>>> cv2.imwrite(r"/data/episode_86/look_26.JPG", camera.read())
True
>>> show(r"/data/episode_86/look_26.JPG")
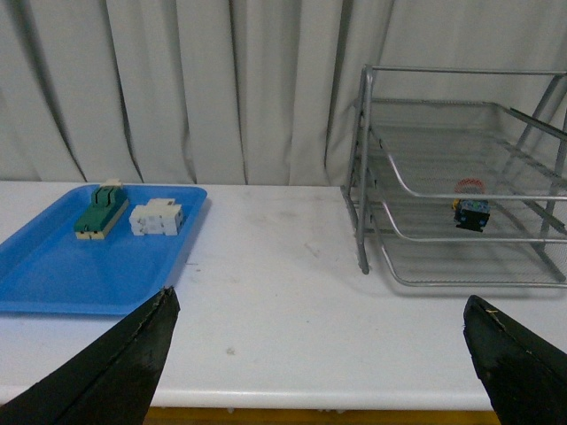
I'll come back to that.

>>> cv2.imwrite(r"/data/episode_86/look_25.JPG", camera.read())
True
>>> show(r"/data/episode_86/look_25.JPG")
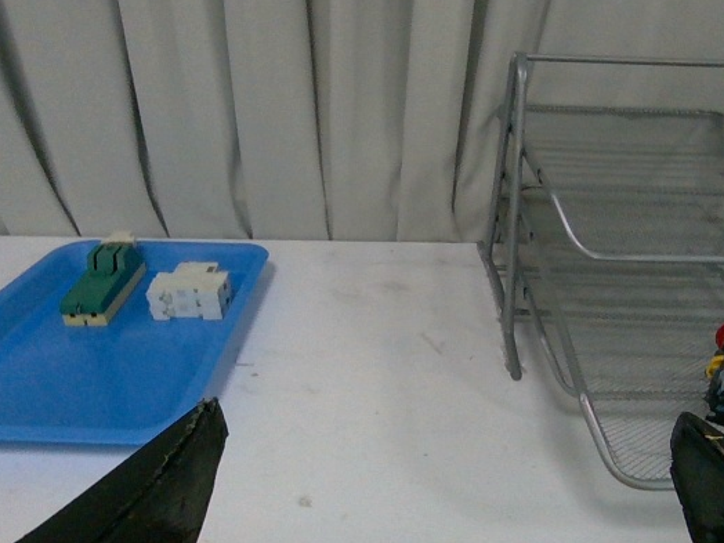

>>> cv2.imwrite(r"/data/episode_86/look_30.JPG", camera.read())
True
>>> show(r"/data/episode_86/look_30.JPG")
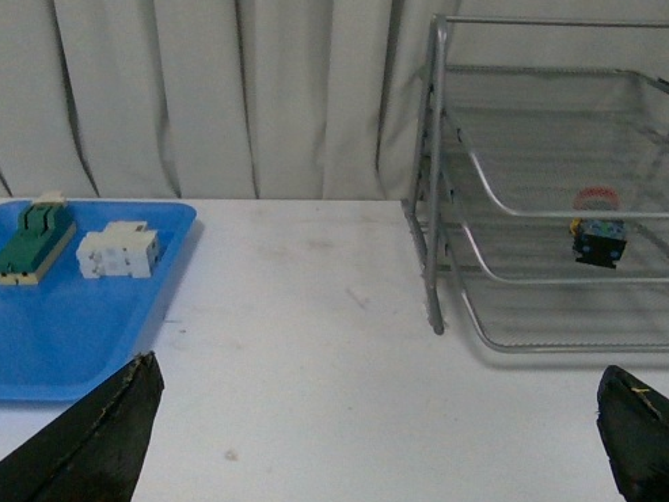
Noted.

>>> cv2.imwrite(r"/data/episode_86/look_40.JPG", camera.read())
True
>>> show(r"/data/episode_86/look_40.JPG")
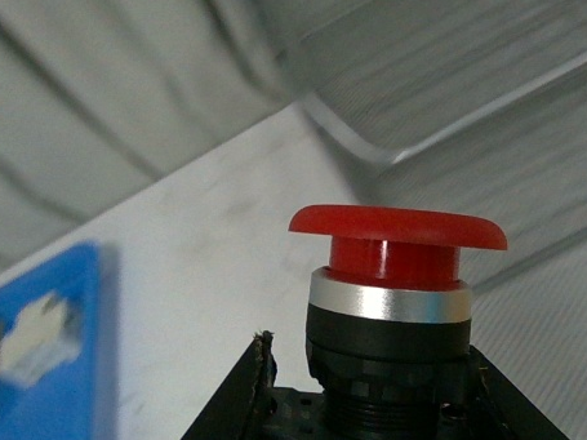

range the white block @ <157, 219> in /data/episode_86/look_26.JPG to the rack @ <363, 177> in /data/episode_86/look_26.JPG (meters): 0.322
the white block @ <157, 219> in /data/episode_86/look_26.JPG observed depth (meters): 0.556
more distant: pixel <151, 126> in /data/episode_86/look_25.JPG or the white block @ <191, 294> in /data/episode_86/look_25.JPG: pixel <151, 126> in /data/episode_86/look_25.JPG
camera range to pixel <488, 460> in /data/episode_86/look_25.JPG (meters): 0.414
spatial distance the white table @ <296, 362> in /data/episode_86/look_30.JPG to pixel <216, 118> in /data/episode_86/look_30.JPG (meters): 0.338
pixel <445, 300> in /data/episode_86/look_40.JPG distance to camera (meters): 0.079
